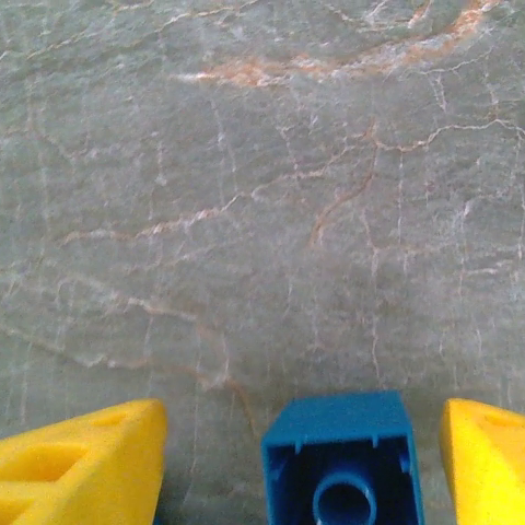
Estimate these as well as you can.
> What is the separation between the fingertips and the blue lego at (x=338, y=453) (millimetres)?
Distance is 12 millimetres.
